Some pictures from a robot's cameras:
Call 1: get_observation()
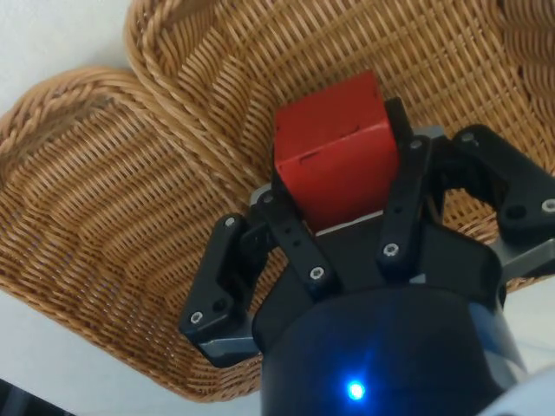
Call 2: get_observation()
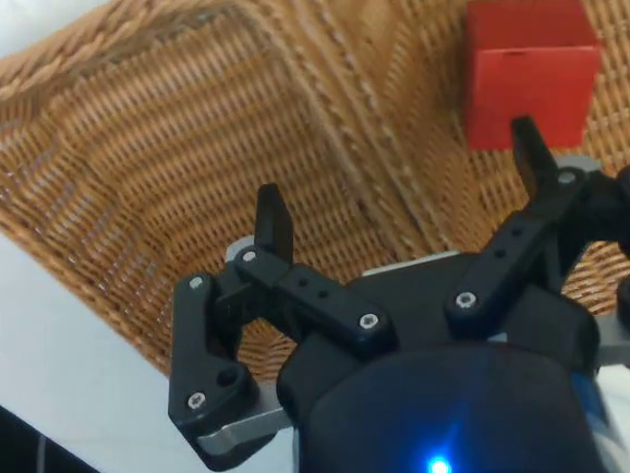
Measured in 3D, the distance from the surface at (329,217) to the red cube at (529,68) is 16.3 cm.
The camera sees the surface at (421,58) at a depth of 33.1 cm.
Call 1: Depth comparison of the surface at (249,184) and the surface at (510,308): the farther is the surface at (510,308).
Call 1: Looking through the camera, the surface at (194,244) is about 41.7 cm away.
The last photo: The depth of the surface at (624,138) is 35.9 cm.
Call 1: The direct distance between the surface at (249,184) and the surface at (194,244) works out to 13.1 cm.
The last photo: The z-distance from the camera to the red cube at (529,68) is 27.8 cm.
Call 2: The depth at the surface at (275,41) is 28.0 cm.
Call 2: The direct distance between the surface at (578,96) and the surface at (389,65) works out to 8.2 cm.
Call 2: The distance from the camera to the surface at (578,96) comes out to 28.5 cm.
